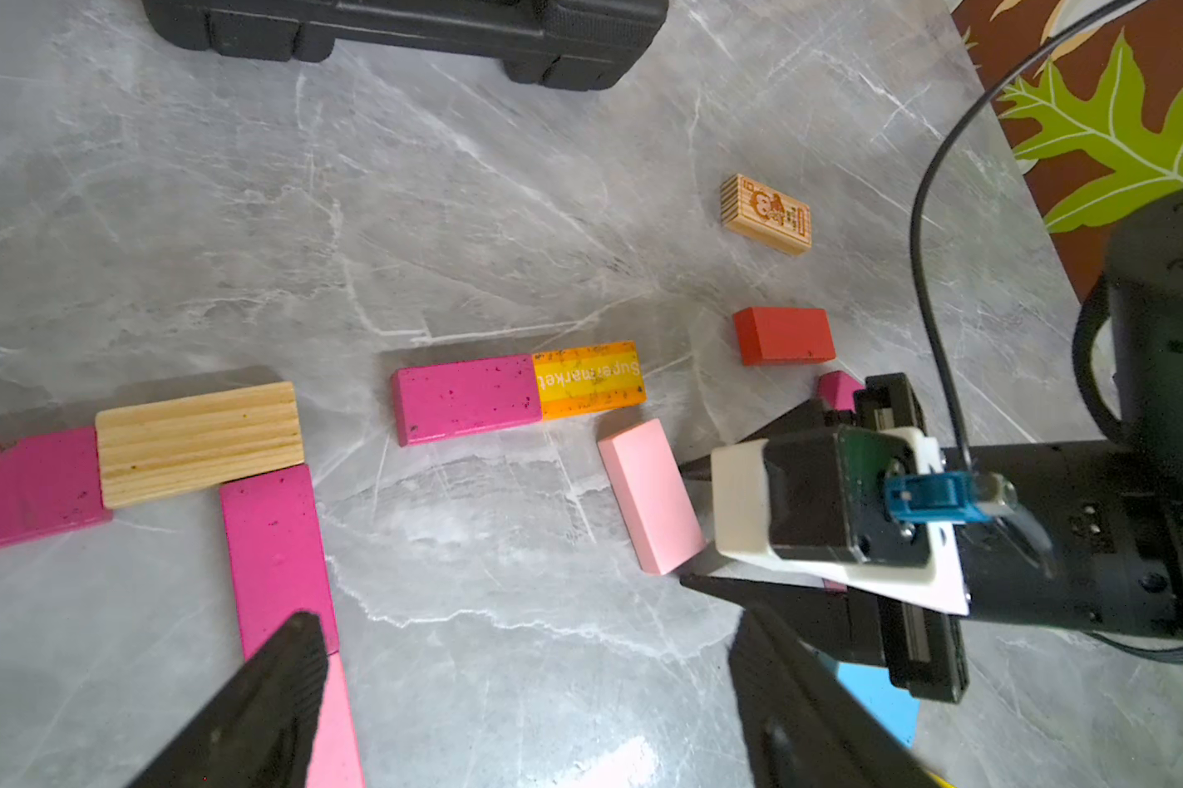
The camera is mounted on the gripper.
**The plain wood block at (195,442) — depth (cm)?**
18.8 cm.

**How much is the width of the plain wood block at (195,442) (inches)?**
1.1 in.

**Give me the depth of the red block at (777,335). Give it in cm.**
31.7 cm.

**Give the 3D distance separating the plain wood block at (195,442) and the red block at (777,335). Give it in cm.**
28.6 cm.

